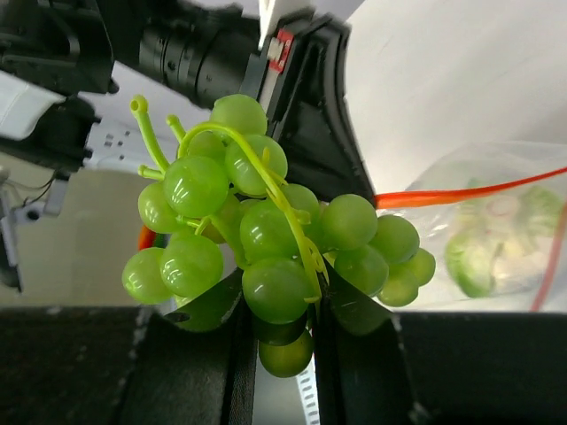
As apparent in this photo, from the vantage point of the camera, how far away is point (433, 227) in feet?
1.38

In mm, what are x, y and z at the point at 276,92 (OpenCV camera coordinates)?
(-5, -66, 192)

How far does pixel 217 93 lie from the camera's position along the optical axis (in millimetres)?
215

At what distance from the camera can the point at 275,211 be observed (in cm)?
10.5

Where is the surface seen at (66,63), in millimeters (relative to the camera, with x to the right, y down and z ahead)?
(-136, -92, 213)

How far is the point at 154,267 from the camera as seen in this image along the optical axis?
0.12 metres

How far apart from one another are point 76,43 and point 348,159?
0.18m

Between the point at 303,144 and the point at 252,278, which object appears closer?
the point at 252,278

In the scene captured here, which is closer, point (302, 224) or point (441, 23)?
point (302, 224)

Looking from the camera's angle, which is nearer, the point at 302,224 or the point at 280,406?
the point at 302,224

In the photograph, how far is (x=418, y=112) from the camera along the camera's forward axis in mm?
495

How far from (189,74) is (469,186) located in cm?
35.8

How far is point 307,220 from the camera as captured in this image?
11.0 centimetres

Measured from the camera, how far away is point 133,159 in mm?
466

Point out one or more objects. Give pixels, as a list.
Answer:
- bag (506, 238)

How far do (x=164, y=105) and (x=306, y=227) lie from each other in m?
0.77

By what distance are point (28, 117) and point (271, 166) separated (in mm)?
318

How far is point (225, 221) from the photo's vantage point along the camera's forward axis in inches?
4.55
